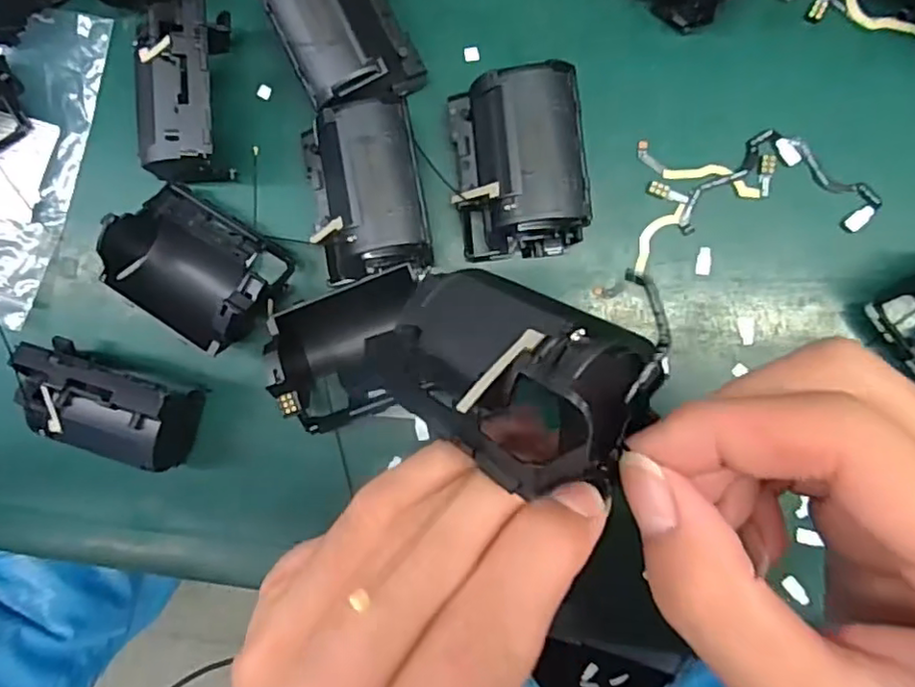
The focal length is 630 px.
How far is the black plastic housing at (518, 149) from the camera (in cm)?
25.5
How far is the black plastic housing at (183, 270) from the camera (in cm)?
27.3
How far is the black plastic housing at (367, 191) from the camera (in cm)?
26.3
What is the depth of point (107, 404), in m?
0.251
